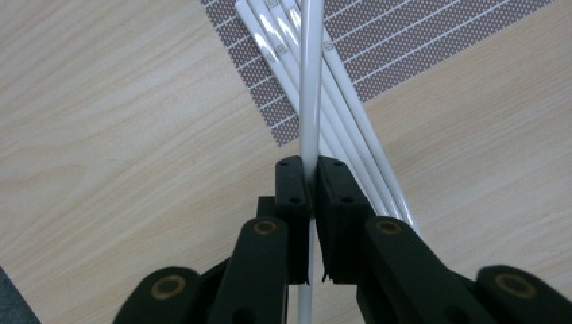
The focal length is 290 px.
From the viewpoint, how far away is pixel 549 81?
6.47 inches

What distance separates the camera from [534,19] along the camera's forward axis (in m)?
0.160

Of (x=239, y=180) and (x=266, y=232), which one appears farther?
(x=239, y=180)

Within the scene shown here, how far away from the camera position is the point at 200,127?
0.172m

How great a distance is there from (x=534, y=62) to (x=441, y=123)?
60 mm

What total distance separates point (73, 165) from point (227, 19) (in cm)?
12.7

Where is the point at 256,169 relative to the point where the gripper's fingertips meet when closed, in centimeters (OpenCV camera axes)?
(-2.7, -0.3, 6.1)

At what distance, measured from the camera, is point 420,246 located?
0.065m

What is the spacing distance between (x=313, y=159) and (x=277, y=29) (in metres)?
0.090

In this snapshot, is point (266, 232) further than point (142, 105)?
No

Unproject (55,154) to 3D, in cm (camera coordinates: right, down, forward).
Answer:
(-13.9, -0.5, 17.6)

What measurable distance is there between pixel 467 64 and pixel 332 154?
9.1 centimetres

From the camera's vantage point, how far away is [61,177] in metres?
0.177

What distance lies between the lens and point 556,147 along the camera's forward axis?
170 mm

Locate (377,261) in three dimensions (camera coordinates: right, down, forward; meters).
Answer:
(0.020, 0.022, 0.064)

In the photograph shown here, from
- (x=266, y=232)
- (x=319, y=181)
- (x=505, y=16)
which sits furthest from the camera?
(x=505, y=16)

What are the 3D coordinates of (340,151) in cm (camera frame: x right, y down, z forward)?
(3.1, -0.6, 16.7)

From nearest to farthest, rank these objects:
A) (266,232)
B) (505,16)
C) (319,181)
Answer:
1. (266,232)
2. (319,181)
3. (505,16)

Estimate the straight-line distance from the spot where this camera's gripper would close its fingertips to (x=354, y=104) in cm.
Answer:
6.9

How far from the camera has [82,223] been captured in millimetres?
181

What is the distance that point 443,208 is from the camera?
0.176 metres

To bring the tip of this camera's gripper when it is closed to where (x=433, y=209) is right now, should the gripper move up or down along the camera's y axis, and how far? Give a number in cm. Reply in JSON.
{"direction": "down", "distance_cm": 2.1}

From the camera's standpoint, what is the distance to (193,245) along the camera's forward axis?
182 mm

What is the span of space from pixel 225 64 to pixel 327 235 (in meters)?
0.122

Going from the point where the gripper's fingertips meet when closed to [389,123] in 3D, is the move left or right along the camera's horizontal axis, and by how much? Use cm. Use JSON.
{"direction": "right", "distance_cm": 5.0}

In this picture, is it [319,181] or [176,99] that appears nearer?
[319,181]

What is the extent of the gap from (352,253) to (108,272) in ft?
0.574
